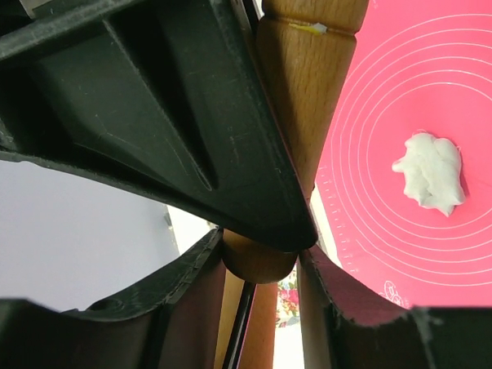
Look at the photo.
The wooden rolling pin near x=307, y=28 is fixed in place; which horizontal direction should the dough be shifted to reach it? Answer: left
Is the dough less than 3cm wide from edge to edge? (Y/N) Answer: N
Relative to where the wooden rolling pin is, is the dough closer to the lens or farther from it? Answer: farther
